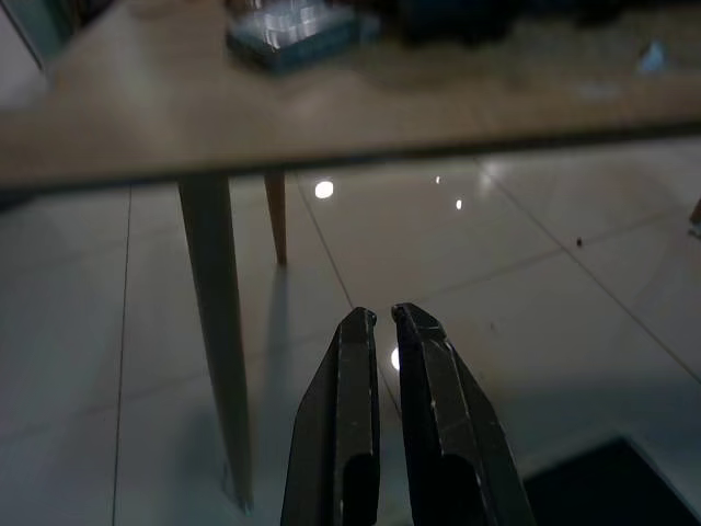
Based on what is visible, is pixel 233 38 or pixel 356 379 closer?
pixel 356 379

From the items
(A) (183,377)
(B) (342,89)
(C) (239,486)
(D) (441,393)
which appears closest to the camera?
(D) (441,393)

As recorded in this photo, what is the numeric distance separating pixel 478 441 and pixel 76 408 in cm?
102.7

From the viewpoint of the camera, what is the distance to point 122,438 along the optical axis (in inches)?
32.00

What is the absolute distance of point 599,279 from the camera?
3.139 feet

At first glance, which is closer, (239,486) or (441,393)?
(441,393)

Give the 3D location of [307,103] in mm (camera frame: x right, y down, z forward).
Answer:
(-31, -102, 297)

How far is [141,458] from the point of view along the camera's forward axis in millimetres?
783

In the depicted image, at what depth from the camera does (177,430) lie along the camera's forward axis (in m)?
0.81

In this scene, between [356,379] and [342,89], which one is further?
[342,89]

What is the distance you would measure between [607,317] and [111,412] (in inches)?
38.86

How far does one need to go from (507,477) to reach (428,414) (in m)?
0.02

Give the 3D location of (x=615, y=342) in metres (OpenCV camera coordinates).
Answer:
(0.497, 0.160, 0.851)

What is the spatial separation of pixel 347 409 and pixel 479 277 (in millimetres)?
958

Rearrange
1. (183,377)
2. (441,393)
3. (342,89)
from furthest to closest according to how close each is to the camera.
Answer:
(183,377) > (342,89) > (441,393)

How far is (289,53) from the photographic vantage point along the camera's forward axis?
334 millimetres

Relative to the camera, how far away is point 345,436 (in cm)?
7.5

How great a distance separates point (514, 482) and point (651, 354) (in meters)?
0.94

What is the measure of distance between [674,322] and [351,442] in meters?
1.02

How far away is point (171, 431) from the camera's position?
0.81m

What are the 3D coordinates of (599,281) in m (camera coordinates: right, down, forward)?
(0.524, 0.048, 0.956)

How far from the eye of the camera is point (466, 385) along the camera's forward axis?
2.99 inches

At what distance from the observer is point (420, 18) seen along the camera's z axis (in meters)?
0.35
